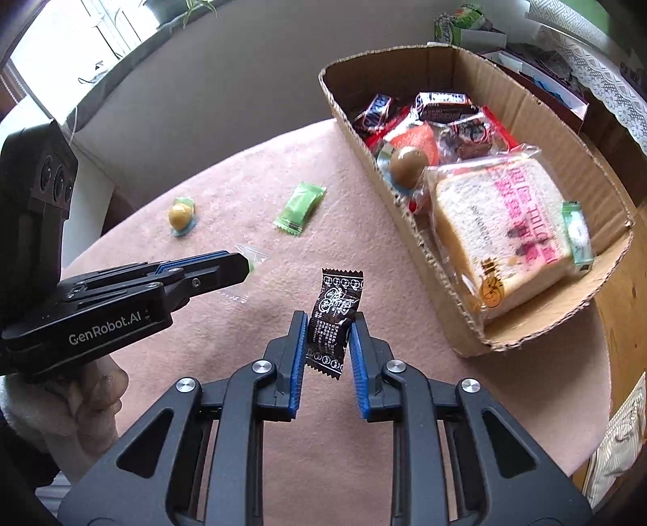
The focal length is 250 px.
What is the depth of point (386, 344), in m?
0.10
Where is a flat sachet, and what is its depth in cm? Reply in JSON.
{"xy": [300, 208], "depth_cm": 19.8}
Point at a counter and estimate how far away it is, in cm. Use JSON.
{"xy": [364, 211], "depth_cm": 18.9}
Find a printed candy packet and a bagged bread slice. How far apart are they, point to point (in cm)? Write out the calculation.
Printed candy packet: pixel (334, 320), depth ~ 11.2 cm
Bagged bread slice: pixel (497, 227), depth ~ 11.2 cm
Gap across the image ~ 10.1 cm
Depth gap = 11.2 - 11.2 = 0.0 cm
Distance = sqrt(gap across the image**2 + depth gap**2) = sqrt(10.1**2 + 0.0**2) = 10.1 cm
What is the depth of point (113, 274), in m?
0.12
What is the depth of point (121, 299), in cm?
6.3
